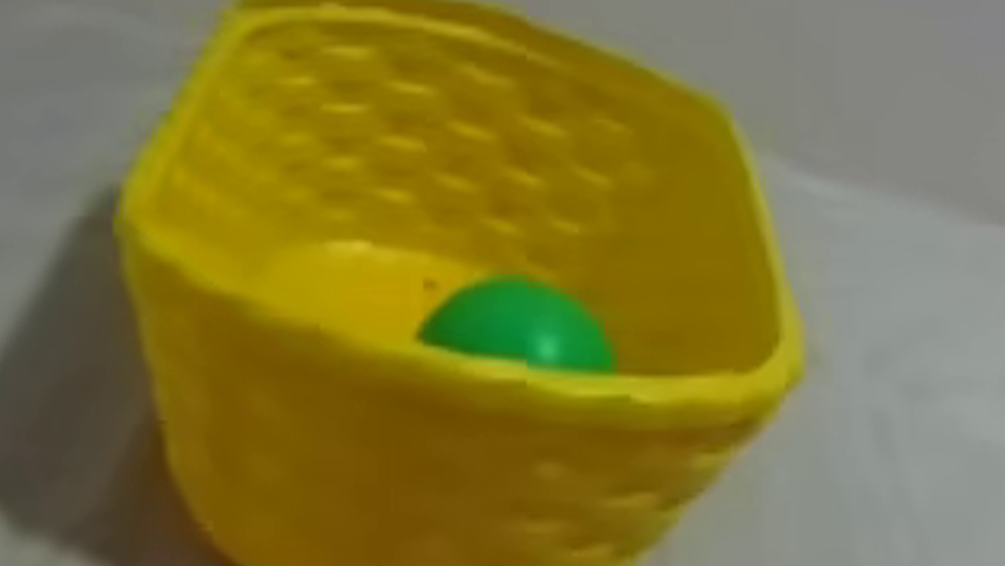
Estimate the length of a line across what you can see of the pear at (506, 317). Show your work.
Actual size ≈ 5.7 cm
Edge pixels: (439, 306), (605, 335)
Apparent size = √((605 − 439)² + (335 − 306)²) = 169 px
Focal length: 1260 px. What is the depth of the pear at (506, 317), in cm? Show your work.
Depth = focal length × actual size / apparent size = 1260 × 5.7 / 169 = 42.5 cm
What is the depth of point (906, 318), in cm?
58.5
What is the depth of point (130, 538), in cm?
38.3
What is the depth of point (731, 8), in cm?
64.1
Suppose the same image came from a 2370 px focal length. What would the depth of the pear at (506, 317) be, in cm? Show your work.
Depth = focal length × actual size / apparent size = 2370 × 5.7 / 169 = 79.9 cm
